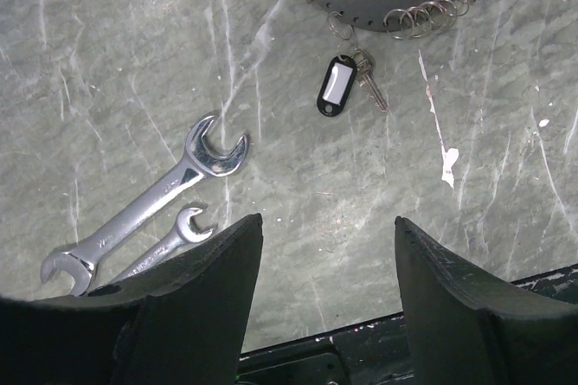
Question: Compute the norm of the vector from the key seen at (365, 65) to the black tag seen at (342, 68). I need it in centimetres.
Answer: 1.8 cm.

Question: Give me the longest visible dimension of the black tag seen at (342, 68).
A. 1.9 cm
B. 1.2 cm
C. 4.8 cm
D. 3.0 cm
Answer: C

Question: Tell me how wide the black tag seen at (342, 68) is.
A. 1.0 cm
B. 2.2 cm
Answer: B

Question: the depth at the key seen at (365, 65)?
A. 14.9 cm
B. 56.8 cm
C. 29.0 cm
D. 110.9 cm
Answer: C

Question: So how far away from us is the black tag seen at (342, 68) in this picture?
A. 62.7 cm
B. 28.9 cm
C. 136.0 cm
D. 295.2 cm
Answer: B

